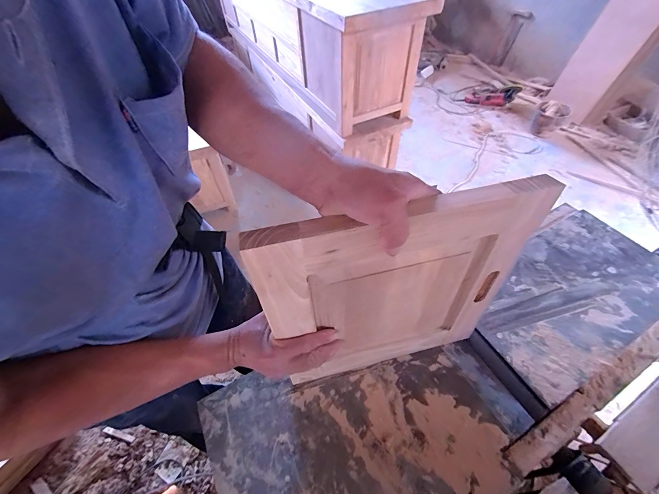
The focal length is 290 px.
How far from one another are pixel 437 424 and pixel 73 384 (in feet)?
1.622

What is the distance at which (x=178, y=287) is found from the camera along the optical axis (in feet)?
1.258

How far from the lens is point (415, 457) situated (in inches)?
17.51

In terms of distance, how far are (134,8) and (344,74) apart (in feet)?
3.891

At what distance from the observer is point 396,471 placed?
1.426 ft

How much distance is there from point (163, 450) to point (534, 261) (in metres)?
1.398

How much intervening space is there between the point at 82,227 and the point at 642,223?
8.213 ft

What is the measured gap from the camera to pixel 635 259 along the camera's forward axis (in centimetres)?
66.1

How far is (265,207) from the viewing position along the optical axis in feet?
6.162

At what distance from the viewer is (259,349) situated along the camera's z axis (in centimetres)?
38.4

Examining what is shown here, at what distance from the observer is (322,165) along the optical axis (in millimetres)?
261

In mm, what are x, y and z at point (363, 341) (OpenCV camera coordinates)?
(54, 150, 456)

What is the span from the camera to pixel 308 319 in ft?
1.234

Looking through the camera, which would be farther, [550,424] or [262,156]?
[550,424]

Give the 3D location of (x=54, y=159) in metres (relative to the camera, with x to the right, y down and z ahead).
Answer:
(-0.168, -0.054, 0.176)

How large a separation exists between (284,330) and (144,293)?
170 mm

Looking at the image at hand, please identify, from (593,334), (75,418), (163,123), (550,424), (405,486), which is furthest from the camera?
(593,334)

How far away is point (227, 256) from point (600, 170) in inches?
102.75

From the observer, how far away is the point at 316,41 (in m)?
1.267

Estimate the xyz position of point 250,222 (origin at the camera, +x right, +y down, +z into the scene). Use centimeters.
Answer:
(-50.4, -15.9, 183.1)

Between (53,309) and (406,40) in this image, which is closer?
(53,309)

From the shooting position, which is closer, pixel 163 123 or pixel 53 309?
pixel 53 309

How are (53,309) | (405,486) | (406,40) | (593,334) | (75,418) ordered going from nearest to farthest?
(53,309) → (75,418) → (405,486) → (593,334) → (406,40)
